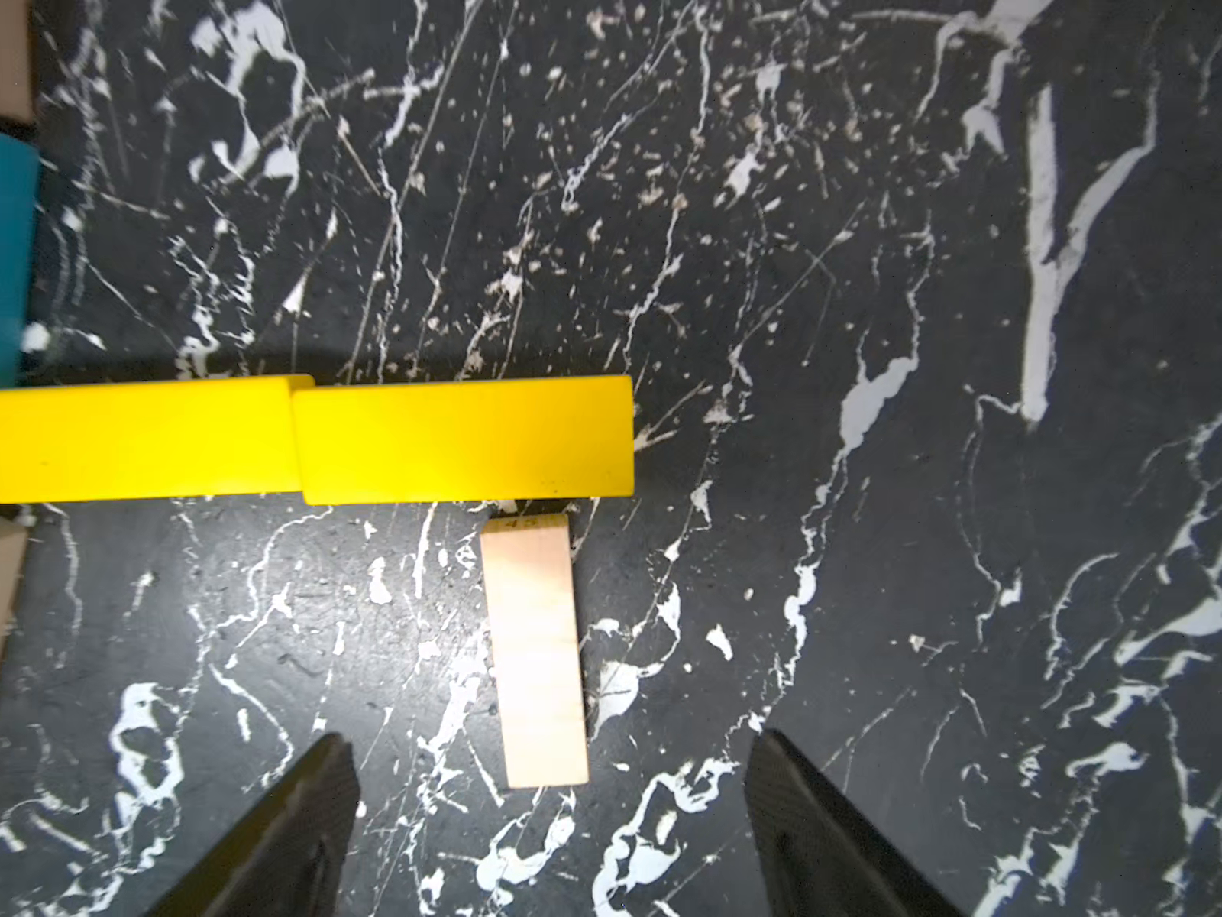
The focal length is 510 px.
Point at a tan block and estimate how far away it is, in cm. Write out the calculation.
Position in the image: (522, 545)
Opposite edges: (522, 517), (546, 784)
Span in pixels = sqrt((546 - 522)^2 + (784 - 517)^2) = 268 px
Actual span ≈ 7.7 cm
Distance = focal length * actual span / span in pixels = 510 * 7.7 / 268 = 14.7 cm
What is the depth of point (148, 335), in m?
0.150
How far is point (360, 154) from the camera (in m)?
0.141
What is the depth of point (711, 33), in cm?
13.3
